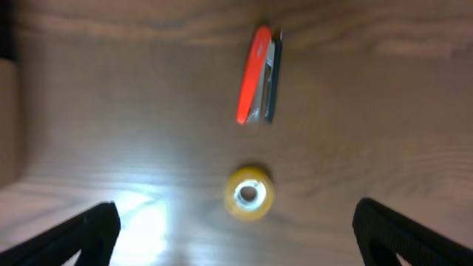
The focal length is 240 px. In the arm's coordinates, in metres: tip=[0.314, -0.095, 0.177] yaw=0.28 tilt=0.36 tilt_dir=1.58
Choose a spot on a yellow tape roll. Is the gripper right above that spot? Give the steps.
Yellow tape roll: pixel (248, 209)
Spot straight below the gripper: (219, 147)
Gap right in the picture ≈ 0.034 m
Gap up in the picture ≈ -0.072 m
Picture right, in the arm's axes = (cos(yaw), sin(yaw)) = (cos(0.28), sin(0.28)) = (0.961, 0.276)
Picture up, in the arm's axes = (-sin(yaw), cos(yaw)) = (-0.276, 0.961)
Move = gap right × picture right + gap up × picture up = 0.034 × (0.961, 0.276) + (-0.072) × (-0.276, 0.961) = (0.053, -0.060) m
New position = tip + move = (0.314, -0.095) + (0.053, -0.060) = (0.367, -0.155) m
Distance to move = √(0.053² + (-0.060)²) = 0.080 m
Lined up (within 0.02 m)? 0.080 ≥ 0.02, so no
